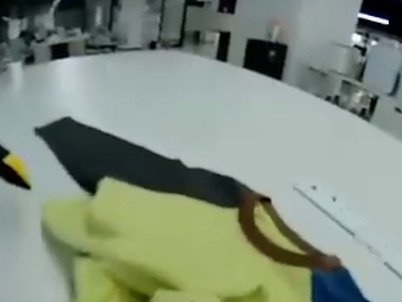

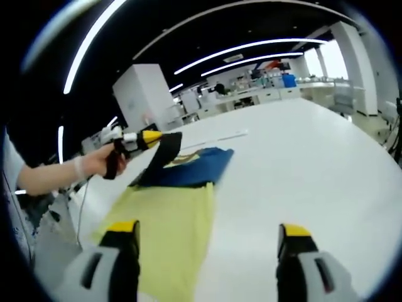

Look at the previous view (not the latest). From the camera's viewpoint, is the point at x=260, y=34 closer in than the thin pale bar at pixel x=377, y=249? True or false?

false

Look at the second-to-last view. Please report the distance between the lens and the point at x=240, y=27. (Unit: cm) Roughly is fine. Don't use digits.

three hundred four centimetres

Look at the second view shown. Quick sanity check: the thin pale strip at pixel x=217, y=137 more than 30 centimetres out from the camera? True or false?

true

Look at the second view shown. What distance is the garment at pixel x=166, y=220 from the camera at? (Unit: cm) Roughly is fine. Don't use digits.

twenty-two centimetres

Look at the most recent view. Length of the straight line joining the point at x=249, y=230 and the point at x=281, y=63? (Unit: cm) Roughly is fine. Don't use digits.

five hundred fifty-seven centimetres

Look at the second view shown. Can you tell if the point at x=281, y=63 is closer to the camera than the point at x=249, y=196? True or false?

false

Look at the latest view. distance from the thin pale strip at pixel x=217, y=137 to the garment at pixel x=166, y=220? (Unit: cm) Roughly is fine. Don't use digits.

forty-two centimetres

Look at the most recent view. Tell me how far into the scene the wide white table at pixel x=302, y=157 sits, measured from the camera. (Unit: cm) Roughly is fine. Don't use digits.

twenty-four centimetres

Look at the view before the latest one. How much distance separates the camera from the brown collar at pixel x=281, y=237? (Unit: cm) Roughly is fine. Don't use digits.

twenty-nine centimetres

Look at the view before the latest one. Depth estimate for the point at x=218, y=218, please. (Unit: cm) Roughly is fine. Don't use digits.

thirty-one centimetres

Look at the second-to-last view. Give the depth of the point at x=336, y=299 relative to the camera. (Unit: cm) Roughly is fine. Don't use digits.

twenty-one centimetres

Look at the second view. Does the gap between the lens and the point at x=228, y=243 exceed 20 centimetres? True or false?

false

